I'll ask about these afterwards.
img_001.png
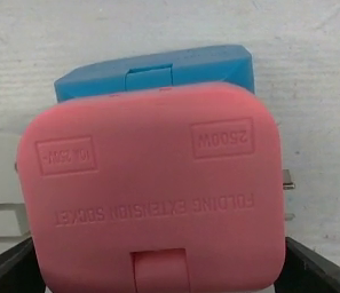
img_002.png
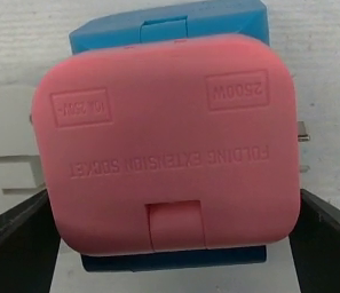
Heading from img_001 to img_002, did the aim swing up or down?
down
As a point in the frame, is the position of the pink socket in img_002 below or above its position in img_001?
above
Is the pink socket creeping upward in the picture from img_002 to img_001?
no
